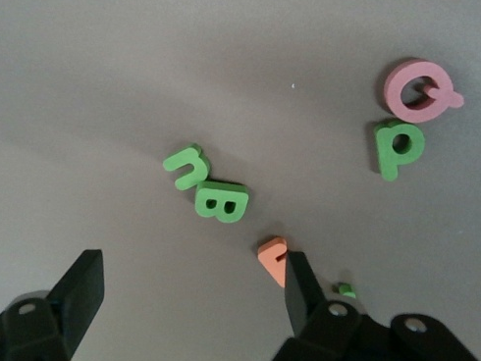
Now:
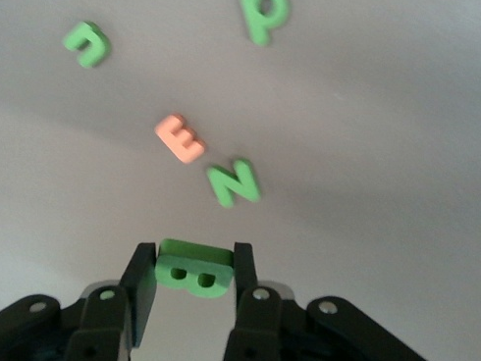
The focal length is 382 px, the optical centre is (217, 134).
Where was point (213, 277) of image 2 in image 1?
moved
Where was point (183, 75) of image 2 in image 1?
[294, 200]
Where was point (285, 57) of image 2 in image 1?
[410, 191]
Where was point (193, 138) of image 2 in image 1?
hidden
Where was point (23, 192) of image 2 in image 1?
hidden
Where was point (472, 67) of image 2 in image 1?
out of view
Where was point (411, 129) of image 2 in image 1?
out of view
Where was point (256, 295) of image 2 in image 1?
on the gripper
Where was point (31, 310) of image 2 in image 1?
on the gripper
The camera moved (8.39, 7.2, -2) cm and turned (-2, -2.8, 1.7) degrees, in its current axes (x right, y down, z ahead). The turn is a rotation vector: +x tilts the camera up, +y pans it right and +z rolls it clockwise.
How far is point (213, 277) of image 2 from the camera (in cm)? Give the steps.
Same point in image 1: it moved, so can't triangulate
Estimated depth ~ 15.7 cm
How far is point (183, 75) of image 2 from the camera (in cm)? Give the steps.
Same point in image 1: (294, 200)
Lens distortion: small
With the camera's turn undone = (294, 200) rotated by (2, 2.8, -1.7) degrees = (315, 184)
Disparity in x = 315 - 183 = 132 px
Pixels from centre = 315 - 217 = 98 px
Depth = (focal length * move right - pixels from centre * move ahead) / disparity = (382 * 8.39 - 98 * (-2)) / 132 = (3204.98 - (-196)) / 132 = 3400.98 / 132 = 25.8 cm
